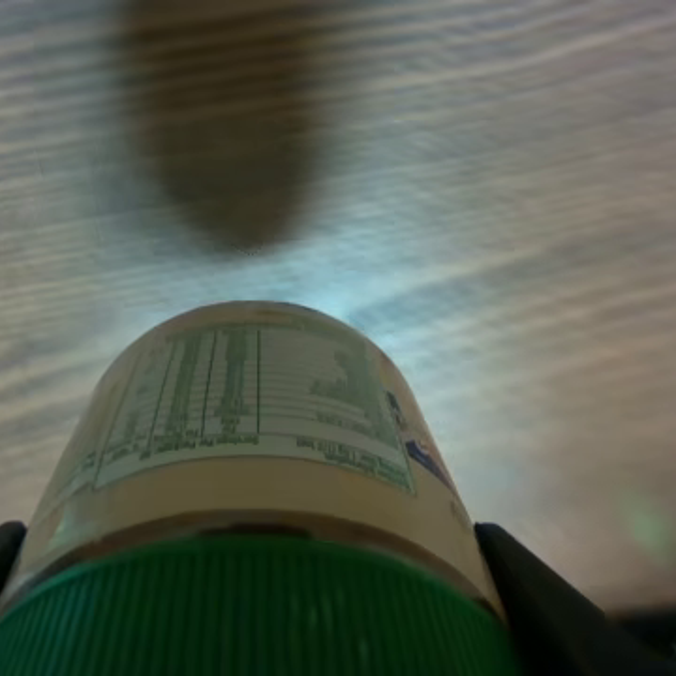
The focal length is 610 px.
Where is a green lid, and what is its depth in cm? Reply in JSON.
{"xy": [222, 603], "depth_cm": 5.6}
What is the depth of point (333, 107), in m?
0.14
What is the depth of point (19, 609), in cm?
6.5
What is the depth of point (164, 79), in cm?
13.7
